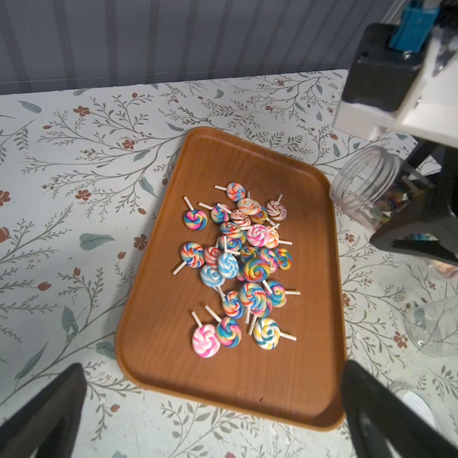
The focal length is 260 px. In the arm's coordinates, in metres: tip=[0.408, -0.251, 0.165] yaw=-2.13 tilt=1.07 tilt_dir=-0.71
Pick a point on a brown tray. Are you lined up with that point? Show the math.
Brown tray: at (162, 369)
Spot straight below the gripper: (166, 392)
Offset right in the image ≈ -0.005 m
Offset up in the image ≈ 0.016 m
Image right, in the arm's axes = (cos(yaw), sin(yaw)) = (cos(-2.13), sin(-2.13)) = (-0.531, -0.848)
Image up, in the arm's axes = (-sin(yaw), cos(yaw)) = (0.848, -0.531)
Move = offset right · image right + offset up · image up = -0.005 · (-0.531, -0.848) + 0.016 · (0.848, -0.531) = (0.016, -0.004) m
Goal = tip + move = (0.408, -0.251) + (0.016, -0.004) = (0.424, -0.255) m
Length of the move = √(0.016² + (-0.004)²) = 0.016 m
Lined up (within 0.02 m)? 0.016 < 0.02, so yes
